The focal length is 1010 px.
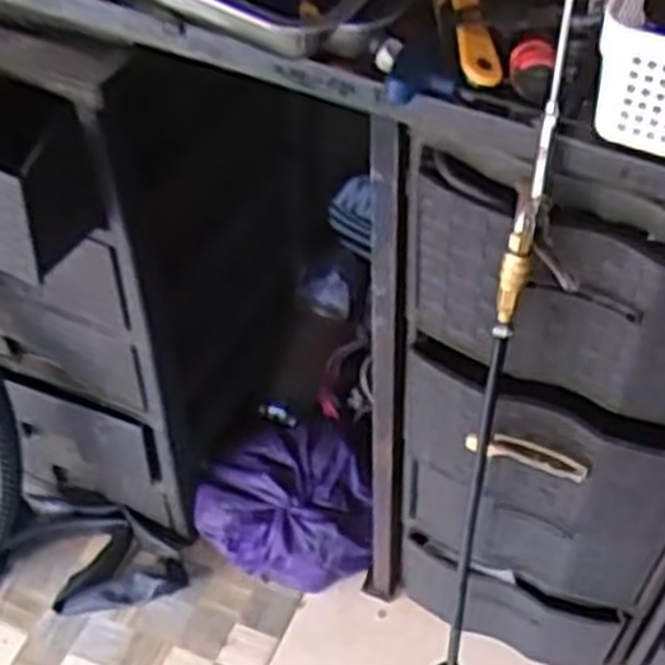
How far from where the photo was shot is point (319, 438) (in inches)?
57.36

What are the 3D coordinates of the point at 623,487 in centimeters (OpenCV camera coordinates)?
(28.0, 14.8, 94.2)

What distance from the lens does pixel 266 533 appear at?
137.3 cm

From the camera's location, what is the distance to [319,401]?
152.0cm

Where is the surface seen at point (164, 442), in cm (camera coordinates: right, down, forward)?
(-21.6, 14.6, 132.6)

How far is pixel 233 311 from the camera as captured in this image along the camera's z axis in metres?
1.475

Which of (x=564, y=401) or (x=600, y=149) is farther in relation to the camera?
(x=564, y=401)

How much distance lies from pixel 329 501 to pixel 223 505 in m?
0.147

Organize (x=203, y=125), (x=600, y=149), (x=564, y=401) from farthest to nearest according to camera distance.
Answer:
(x=203, y=125)
(x=564, y=401)
(x=600, y=149)

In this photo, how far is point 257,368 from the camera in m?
1.490

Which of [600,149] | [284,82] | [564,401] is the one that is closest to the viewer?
[600,149]

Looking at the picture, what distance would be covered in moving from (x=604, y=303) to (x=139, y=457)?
752 mm

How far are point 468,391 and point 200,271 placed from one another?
58.6 cm

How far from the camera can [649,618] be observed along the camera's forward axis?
1198mm

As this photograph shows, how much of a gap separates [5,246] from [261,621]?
2.205ft

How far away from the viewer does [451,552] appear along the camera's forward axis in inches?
48.71

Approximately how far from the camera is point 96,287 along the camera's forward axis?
3.766ft

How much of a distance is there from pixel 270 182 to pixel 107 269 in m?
0.384

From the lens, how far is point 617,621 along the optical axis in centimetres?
118.9

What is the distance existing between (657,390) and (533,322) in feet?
0.399

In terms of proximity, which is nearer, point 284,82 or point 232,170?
point 284,82

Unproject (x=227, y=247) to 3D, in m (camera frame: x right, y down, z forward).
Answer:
(-0.143, -0.110, 1.463)
